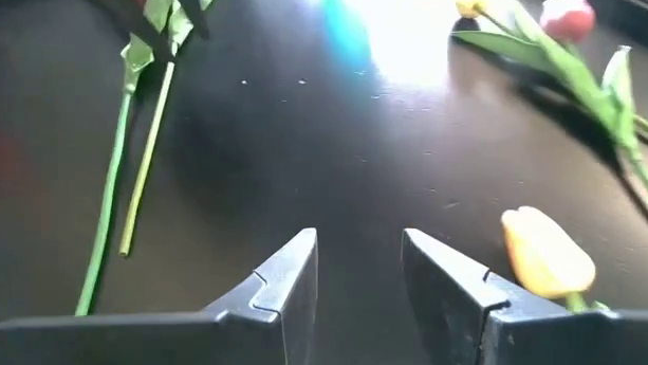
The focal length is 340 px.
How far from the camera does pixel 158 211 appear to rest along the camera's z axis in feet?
0.67

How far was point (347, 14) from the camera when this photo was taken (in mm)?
315

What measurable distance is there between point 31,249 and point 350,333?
17.9cm

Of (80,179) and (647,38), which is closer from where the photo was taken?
(80,179)

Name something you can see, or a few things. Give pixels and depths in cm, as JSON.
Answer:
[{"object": "cream tulip", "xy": [545, 253], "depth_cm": 15.6}]

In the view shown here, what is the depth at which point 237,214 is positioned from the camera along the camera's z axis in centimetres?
20.0

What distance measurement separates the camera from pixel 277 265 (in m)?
0.08

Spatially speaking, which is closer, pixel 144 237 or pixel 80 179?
pixel 144 237

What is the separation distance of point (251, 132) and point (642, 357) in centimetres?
22.3

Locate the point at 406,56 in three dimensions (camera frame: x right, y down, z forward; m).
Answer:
(0.068, -0.103, 0.278)

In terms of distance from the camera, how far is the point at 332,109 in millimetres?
246

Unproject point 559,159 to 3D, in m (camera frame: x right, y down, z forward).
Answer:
(0.153, -0.015, 0.216)

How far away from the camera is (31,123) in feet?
0.81

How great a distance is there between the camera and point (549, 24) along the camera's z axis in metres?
0.27

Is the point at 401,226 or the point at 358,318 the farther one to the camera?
the point at 401,226

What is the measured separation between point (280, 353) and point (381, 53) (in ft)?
0.88

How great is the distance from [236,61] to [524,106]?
0.733 ft

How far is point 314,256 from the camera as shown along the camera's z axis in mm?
90
